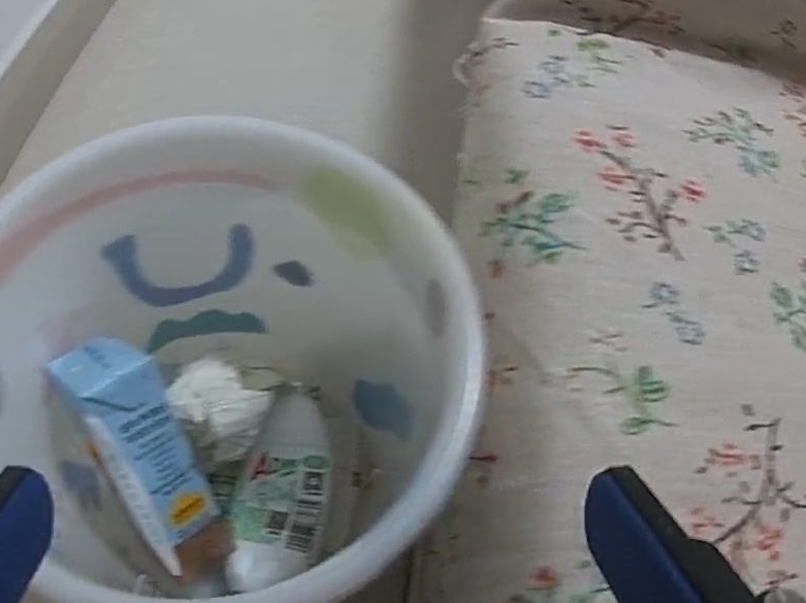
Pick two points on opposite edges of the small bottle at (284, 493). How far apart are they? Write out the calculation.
True size ≈ 4.8 cm
Endpoints: (238, 483), (329, 503)
Size in the image = √((329 - 238)² + (503 - 483)²) = 93 px
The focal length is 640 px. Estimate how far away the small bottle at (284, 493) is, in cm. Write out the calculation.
Distance = focal length × true size / size in the image = 640 × 4.8 / 93 = 33.0 cm
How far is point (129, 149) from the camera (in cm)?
23.8
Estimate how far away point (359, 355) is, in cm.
31.3
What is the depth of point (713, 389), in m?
0.165
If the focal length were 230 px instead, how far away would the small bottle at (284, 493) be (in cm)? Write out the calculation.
Distance = focal length × true size / size in the image = 230 × 4.8 / 93 = 11.9 cm
